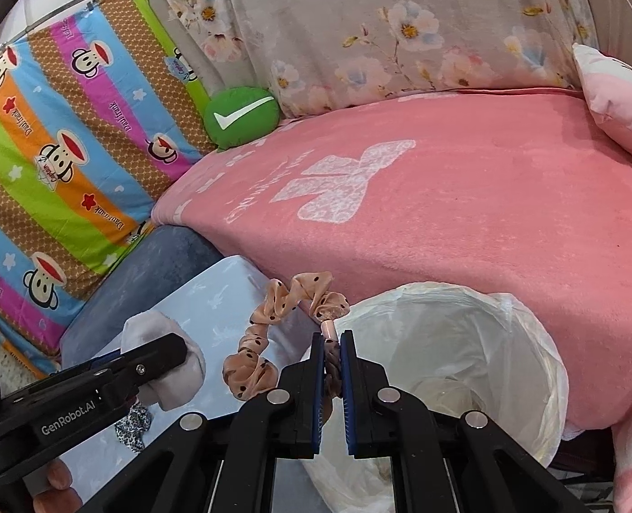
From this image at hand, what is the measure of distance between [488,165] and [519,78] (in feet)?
1.546

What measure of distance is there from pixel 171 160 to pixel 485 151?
116.1cm

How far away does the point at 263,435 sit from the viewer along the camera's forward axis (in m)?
0.060

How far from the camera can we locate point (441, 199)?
1.130ft

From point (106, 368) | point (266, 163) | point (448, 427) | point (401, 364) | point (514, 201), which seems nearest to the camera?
point (448, 427)

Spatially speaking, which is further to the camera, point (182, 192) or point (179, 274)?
point (182, 192)

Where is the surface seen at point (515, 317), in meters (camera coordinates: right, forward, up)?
(0.186, 0.210, -0.055)

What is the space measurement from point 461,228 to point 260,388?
27.8 centimetres

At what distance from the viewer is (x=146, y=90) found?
871 millimetres

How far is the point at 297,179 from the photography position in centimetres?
57.2

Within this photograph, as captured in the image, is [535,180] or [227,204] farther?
[227,204]

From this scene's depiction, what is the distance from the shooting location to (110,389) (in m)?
0.074

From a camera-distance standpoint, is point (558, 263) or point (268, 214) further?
point (268, 214)

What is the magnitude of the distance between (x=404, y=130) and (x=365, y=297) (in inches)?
15.81

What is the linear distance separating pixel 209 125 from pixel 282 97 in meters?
0.363

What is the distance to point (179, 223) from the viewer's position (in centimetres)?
84.7

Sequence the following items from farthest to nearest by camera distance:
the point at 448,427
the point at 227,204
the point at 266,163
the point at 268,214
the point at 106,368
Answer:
the point at 266,163
the point at 227,204
the point at 268,214
the point at 106,368
the point at 448,427

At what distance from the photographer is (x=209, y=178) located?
92.5 centimetres

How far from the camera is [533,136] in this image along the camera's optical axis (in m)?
0.354

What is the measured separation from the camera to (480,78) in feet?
1.901

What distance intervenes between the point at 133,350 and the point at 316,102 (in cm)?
114.4

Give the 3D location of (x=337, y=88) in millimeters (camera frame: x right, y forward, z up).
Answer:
(70, 921, 635)

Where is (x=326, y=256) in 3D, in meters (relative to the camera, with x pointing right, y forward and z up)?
(0.014, 0.392, 0.000)
